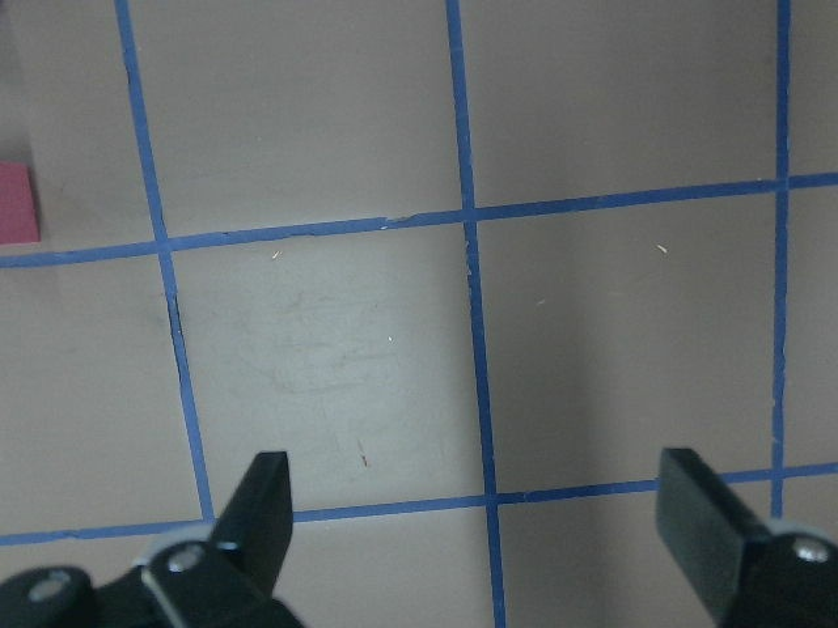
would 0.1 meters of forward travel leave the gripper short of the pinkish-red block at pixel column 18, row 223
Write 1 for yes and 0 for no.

1

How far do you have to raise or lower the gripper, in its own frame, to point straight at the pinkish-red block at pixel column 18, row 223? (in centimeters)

up by 4.2 centimeters

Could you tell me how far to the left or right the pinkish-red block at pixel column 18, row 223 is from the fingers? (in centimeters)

left by 32.6 centimeters

